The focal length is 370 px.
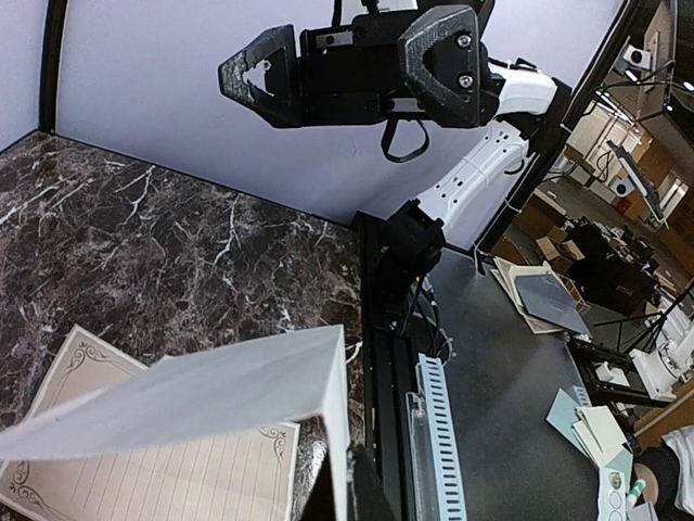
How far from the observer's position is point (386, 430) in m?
0.405

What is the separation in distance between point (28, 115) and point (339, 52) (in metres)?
0.741

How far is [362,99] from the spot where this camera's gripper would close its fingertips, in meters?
0.193

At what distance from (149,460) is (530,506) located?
0.459m

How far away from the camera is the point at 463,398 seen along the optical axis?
48.3cm

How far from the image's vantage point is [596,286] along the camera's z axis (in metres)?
2.866

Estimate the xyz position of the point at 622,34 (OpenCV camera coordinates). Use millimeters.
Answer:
(534, -426, 461)

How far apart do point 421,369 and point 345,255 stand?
235 mm

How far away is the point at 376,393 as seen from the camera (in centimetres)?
44.3

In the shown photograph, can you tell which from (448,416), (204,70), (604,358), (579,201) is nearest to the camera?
(448,416)

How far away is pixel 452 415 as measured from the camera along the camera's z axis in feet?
1.487

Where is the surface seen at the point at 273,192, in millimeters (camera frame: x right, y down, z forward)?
(-129, -139, 733)

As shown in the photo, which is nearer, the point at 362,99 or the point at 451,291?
the point at 362,99

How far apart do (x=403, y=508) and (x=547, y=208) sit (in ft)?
11.893

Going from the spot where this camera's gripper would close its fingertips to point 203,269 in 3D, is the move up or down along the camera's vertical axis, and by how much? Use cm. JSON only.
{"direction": "up", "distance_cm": 4.4}

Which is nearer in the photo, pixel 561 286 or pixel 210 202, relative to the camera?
pixel 210 202

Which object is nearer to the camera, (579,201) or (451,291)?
(451,291)

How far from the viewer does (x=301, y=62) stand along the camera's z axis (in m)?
0.219

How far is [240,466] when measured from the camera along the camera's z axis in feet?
1.019

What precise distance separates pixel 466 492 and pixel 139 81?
2.775 feet

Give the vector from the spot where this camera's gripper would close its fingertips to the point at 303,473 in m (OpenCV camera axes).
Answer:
(-0.037, 0.156, 0.236)

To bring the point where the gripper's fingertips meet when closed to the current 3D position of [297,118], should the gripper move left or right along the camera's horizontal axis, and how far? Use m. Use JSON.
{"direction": "left", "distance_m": 0.028}

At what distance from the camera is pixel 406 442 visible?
39.7 cm

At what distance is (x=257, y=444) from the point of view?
334 millimetres

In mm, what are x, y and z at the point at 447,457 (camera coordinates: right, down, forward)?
(133, 237, 397)

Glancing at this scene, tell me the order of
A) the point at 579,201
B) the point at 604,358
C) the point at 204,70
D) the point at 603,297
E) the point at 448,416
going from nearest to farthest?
1. the point at 448,416
2. the point at 204,70
3. the point at 604,358
4. the point at 603,297
5. the point at 579,201

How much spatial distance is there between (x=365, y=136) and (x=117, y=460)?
0.621 m
